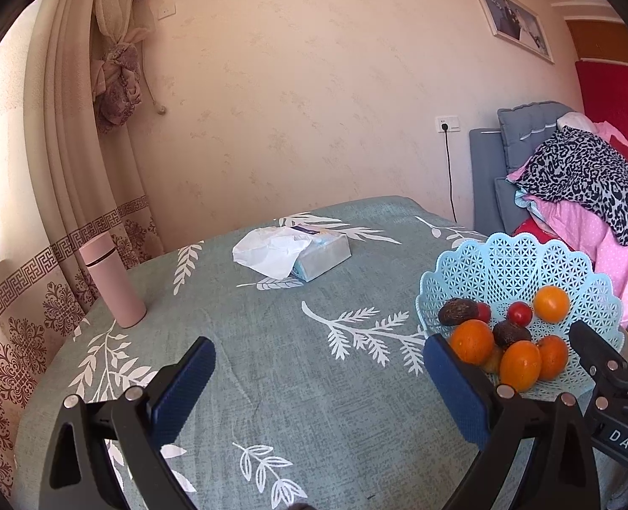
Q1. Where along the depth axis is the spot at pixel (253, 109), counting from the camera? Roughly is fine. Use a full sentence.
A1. The spot at pixel (253, 109) lies at roughly 951 mm from the camera.

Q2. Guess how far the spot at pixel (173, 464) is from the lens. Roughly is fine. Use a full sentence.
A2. In camera coordinates, the spot at pixel (173, 464) has a depth of 146 mm.

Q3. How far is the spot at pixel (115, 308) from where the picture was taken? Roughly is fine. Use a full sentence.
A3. The depth of the spot at pixel (115, 308) is 340 mm.

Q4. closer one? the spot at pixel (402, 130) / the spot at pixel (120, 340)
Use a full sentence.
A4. The spot at pixel (402, 130) and the spot at pixel (120, 340) differ in depth, and the closer of them is the spot at pixel (120, 340).

